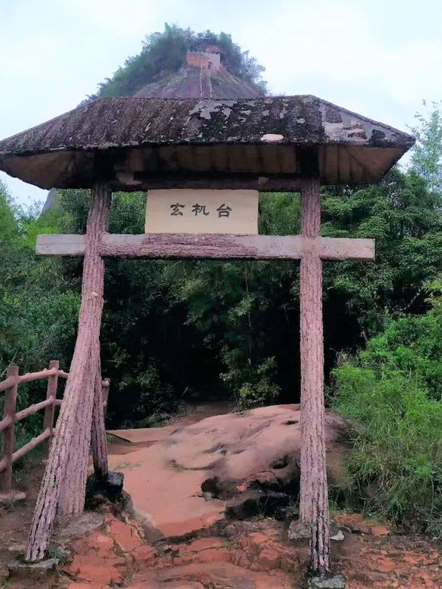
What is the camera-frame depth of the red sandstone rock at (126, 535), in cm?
411.3
